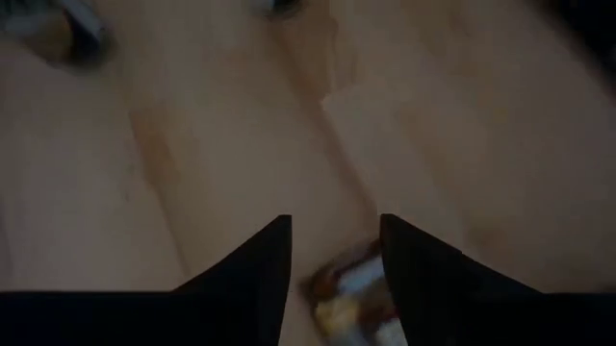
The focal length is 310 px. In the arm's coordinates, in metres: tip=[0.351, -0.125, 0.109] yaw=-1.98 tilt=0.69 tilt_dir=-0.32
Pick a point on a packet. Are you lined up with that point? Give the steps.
Packet: at (351, 287)
Where the gripper would land if lowered vertically: (338, 256)
Error right in the image ≈ 0.007 m
Error up in the image ≈ -0.020 m
Image right, in the arm's axes = (cos(yaw), sin(yaw)) = (cos(-1.98), sin(-1.98)) = (-0.398, -0.917)
Image up, in the arm's axes = (-sin(yaw), cos(yaw)) = (0.917, -0.398)
Move = error right × image right + error up × image up = 0.007 × (-0.398, -0.917) + (-0.020) × (0.917, -0.398) = (-0.021, 0.002) m
New position = tip + move = (0.351, -0.125) + (-0.021, 0.002) = (0.330, -0.123) m
Distance to move = √((-0.021)² + 0.002²) = 0.021 m
Lined up (within 0.02 m)? 0.021 ≥ 0.02, so no
